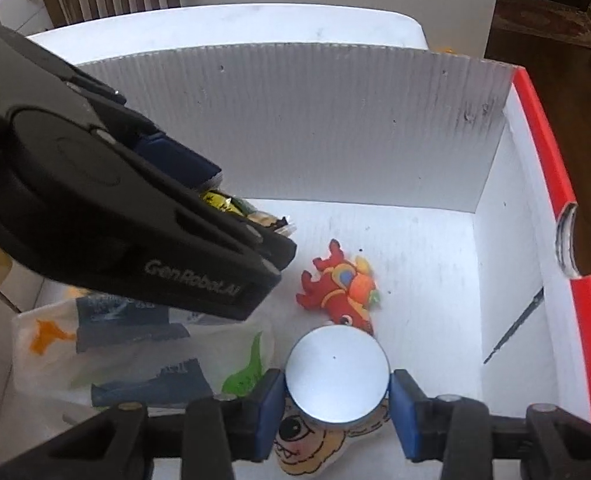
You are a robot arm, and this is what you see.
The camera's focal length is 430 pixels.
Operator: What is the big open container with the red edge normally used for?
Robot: It is a box, normally used for holding or carrying things.
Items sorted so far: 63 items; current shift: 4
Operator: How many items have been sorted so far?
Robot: 63 items have been sorted so far.
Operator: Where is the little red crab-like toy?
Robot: It is in the white box, just behind the round white-topped object.
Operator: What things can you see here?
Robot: A box, a red crab-like toy, a round white-topped object, a clear plastic bag, a shiny wrapper and robot grippers.
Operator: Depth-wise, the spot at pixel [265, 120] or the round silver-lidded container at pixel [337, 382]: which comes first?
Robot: round silver-lidded container at pixel [337, 382]
